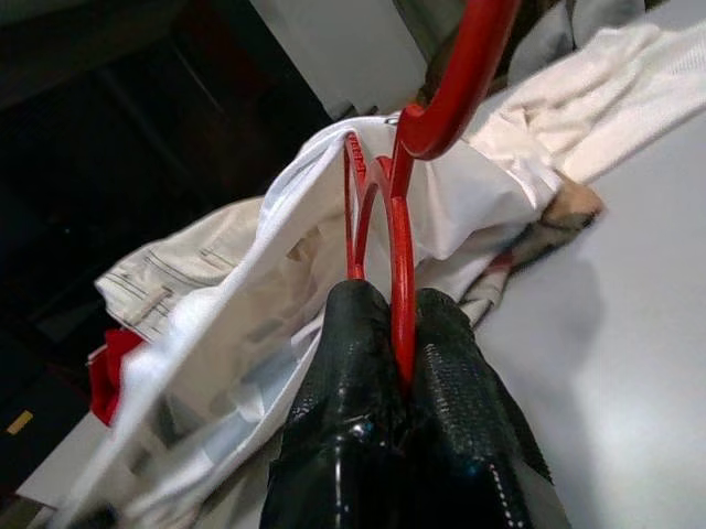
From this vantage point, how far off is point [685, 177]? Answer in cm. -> roughly 29.1 cm
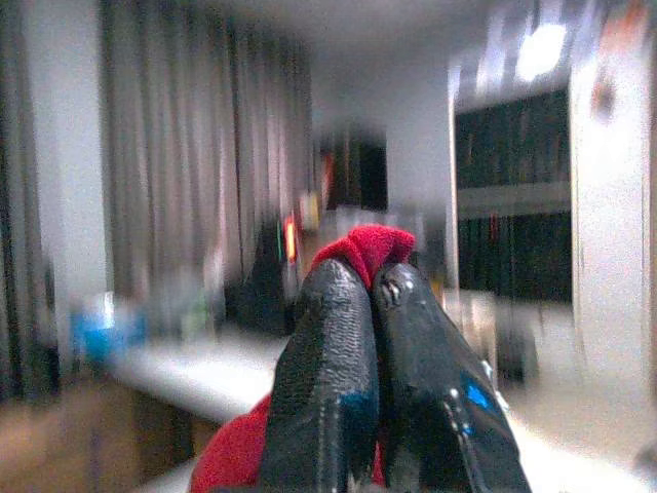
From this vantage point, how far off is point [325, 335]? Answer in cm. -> roughly 6.5 cm
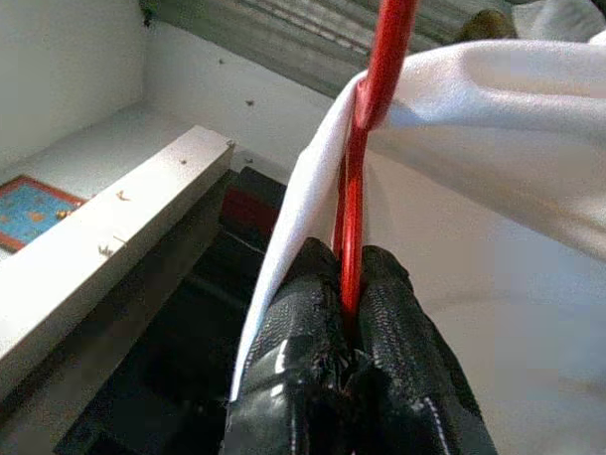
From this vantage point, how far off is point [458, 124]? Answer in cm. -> roughly 8.9 cm
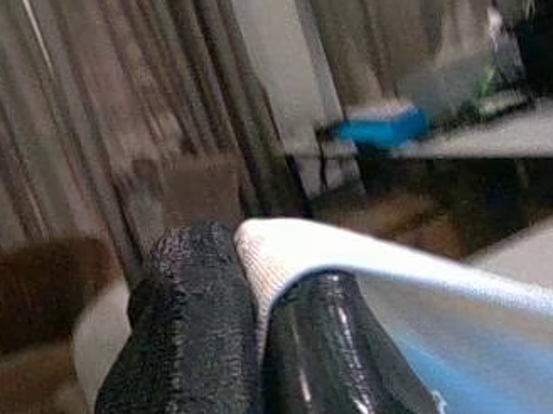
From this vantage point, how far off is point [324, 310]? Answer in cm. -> roughly 7.4 cm
